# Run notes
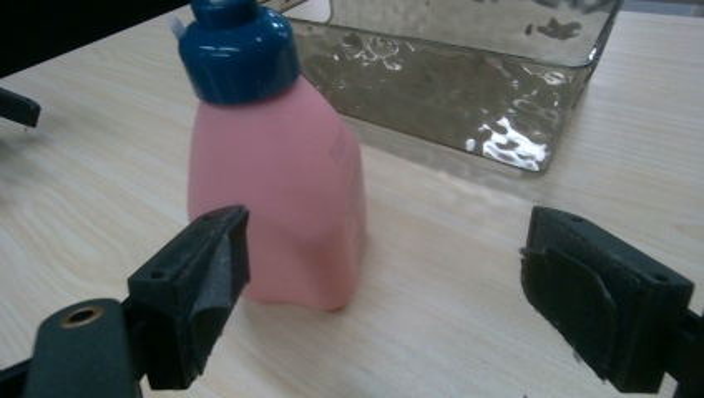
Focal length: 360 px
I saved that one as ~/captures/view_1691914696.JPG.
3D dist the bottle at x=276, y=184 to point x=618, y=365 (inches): 4.1
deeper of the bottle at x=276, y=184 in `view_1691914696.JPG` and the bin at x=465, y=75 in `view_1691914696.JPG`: bin
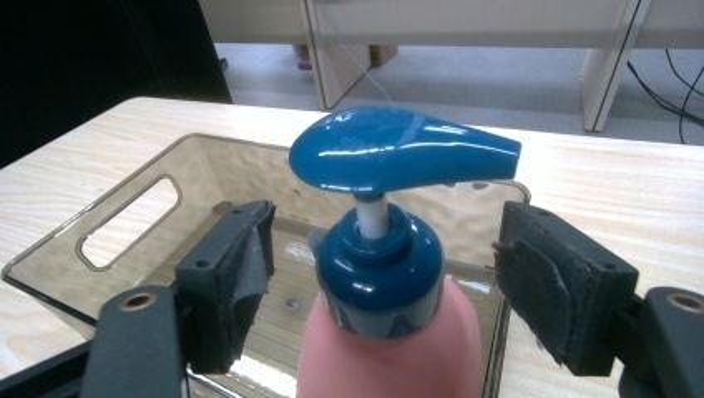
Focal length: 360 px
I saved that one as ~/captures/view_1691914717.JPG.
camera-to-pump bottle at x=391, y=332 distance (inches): 3.9
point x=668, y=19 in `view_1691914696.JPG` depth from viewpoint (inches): 15.6
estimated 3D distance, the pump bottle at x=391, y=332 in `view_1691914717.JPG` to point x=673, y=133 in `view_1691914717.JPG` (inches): 70.8
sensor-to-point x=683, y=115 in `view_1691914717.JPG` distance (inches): 55.7
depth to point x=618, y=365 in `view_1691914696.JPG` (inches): 2.7
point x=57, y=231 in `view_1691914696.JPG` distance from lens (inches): 9.6
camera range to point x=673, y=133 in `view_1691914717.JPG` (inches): 54.3
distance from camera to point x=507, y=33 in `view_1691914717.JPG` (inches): 52.7
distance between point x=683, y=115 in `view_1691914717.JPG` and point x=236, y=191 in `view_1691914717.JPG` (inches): 71.3
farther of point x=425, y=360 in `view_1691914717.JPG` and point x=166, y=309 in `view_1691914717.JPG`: point x=425, y=360 in `view_1691914717.JPG`
